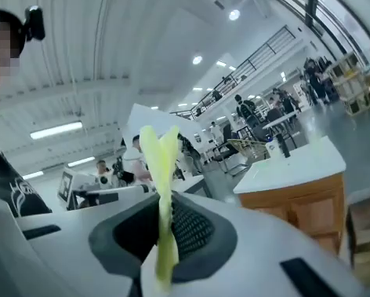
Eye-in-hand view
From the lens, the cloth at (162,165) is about 0.10 m away.
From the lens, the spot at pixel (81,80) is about 1.36 m away.
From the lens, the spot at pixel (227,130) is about 2.50 m away.
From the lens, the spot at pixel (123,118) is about 3.19 m away.
